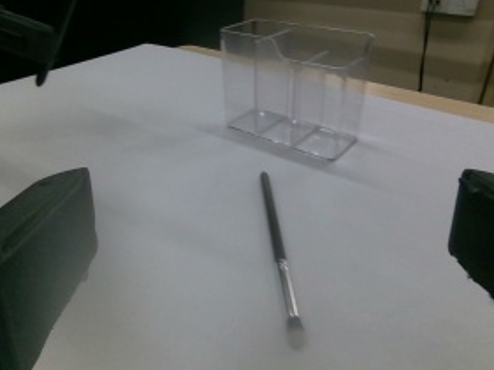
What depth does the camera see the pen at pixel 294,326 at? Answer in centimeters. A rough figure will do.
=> approx. 20 cm
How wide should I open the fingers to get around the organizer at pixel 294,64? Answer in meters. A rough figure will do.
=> approx. 0.13 m
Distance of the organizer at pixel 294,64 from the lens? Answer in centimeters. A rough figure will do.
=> approx. 32 cm
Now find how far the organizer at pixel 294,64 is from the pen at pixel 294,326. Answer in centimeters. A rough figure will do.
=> approx. 20 cm
